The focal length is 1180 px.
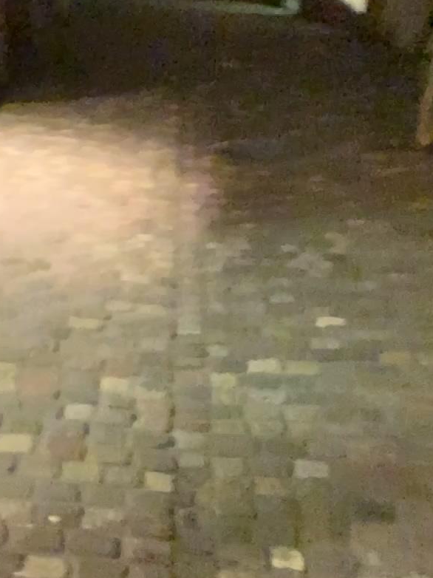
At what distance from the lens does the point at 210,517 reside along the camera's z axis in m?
2.49

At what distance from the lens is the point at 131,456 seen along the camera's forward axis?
273 cm

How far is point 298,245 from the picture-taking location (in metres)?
4.56

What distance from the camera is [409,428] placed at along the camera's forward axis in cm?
298

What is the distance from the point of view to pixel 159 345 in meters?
3.43

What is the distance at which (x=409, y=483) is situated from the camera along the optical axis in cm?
269

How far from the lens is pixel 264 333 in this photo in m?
3.59

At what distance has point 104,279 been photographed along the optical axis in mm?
3974
